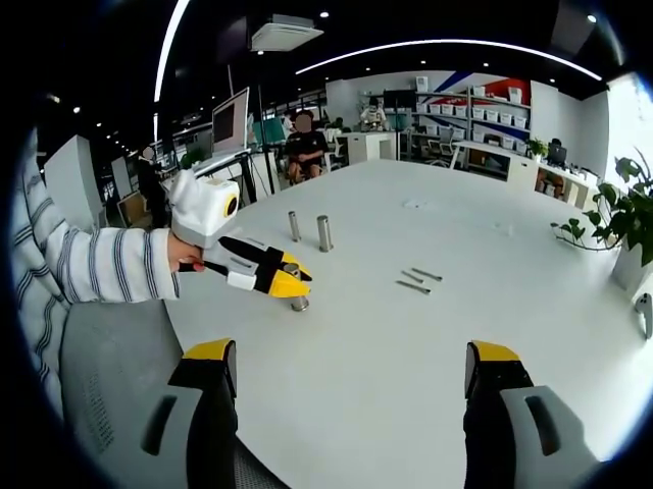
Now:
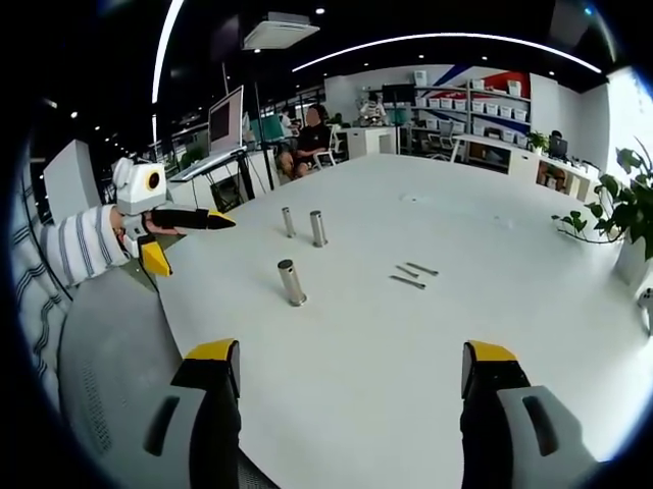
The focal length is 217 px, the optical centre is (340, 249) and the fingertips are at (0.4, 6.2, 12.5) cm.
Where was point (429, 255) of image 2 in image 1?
[431, 260]
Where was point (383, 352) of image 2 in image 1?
[389, 355]
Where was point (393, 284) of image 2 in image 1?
[398, 289]
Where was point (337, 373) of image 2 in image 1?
[343, 375]
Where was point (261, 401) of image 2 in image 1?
[262, 403]
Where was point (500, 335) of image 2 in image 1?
[502, 336]
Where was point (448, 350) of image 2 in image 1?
[452, 353]
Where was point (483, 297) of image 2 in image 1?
[484, 302]
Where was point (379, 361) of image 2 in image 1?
[385, 363]
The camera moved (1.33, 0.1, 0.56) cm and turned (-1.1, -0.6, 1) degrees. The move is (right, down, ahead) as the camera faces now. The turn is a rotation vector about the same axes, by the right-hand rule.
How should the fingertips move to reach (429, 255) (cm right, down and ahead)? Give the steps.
Same point in image 1: (431, 260)
Lens distortion: small
Without the rotation = (431, 260) rotated by (1.1, 0.6, -1) degrees = (434, 254)
Parallax in x = 434 - 429 = 5 px, too small to triangulate
Depth ≈ 34.0 cm
Right of the camera ≈ 14.7 cm
Down from the camera ≈ 1.0 cm
From the fingertips = (right, down, depth) - fingertips = (14.7, 1.0, 34.0) - (0.4, 6.2, 12.5) = (14.3, -5.2, 21.5) cm
Would closing now pinch that exact spot? no
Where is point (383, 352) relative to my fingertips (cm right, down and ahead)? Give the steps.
Same point in image 1: (389, 355)
Lens distortion: too large to triangulate
Depth ≈ 21.0 cm
Right of the camera ≈ 4.6 cm
Down from the camera ≈ 11.1 cm
From the fingertips = (right, down, depth) - fingertips = (4.6, 11.1, 21.0) - (0.4, 6.2, 12.5) = (4.2, 4.9, 8.5) cm
Would closing now pinch that exact spot? no
